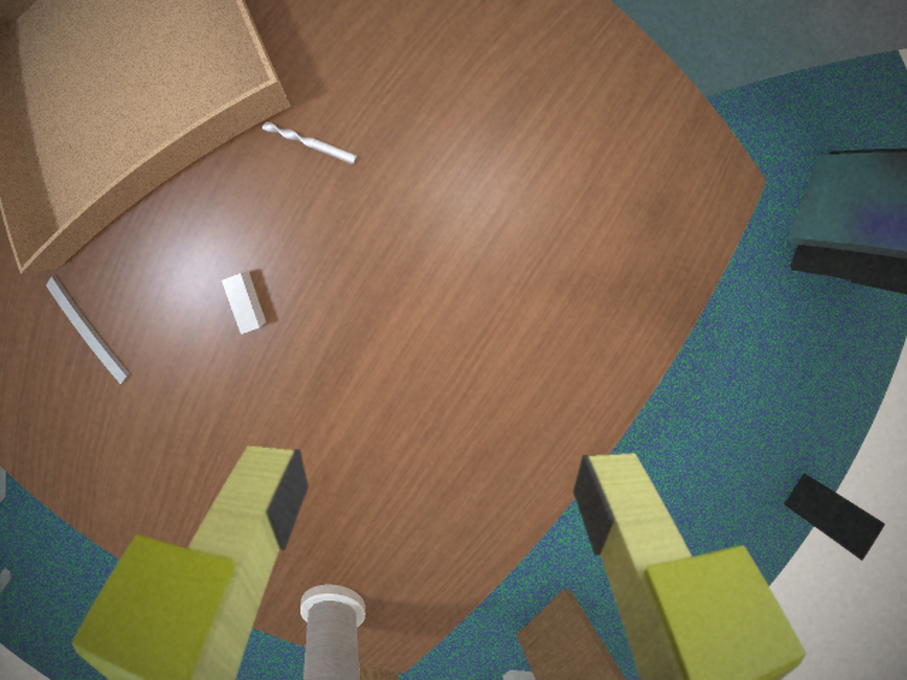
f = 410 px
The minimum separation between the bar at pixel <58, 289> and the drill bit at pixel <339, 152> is 286 millimetres.
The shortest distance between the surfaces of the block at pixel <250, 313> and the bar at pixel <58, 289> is 160 millimetres.
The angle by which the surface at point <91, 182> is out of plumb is 90 deg.
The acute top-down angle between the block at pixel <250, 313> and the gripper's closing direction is 73 deg.
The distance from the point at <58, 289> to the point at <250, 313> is 256 millimetres.
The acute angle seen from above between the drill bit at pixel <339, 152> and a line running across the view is 25 deg.
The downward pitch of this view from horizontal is 72 deg.
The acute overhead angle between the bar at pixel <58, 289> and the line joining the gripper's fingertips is 49 deg.
